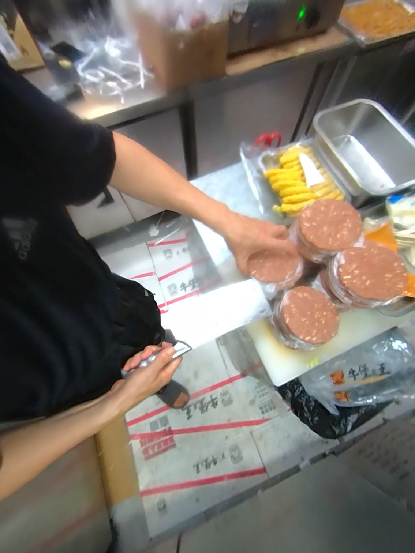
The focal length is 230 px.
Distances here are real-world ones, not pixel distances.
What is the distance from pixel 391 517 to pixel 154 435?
953 mm

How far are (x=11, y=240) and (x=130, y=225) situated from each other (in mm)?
1343

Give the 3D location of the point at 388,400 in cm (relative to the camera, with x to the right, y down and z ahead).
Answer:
(52.0, 35.7, 65.2)

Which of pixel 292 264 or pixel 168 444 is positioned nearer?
pixel 292 264

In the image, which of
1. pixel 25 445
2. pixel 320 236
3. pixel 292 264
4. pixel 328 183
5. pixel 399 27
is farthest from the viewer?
pixel 399 27

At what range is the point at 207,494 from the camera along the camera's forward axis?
41.18 inches

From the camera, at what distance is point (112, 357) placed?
0.40m

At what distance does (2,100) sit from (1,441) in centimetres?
39.8

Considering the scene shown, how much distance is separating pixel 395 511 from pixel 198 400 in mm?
794

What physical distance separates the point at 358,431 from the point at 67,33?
2.11 meters

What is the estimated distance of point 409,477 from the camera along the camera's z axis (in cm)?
74.7

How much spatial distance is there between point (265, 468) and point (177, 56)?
172.5 centimetres

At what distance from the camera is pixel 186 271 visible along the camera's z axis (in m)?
1.43

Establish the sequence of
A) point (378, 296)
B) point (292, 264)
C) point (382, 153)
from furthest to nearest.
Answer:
1. point (382, 153)
2. point (292, 264)
3. point (378, 296)

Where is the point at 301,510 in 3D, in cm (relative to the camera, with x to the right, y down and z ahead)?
(35.8, 89.2, 86.2)

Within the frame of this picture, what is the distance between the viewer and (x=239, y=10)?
0.74 m

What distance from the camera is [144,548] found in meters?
0.88

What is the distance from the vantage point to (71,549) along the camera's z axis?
0.90 metres

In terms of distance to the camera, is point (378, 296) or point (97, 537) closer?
point (378, 296)

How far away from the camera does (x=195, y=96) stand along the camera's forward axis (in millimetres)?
982

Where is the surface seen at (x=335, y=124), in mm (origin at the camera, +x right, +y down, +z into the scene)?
(422, -502, 745)

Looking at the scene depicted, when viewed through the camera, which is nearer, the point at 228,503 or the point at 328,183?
the point at 328,183

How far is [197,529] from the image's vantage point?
90.4 centimetres
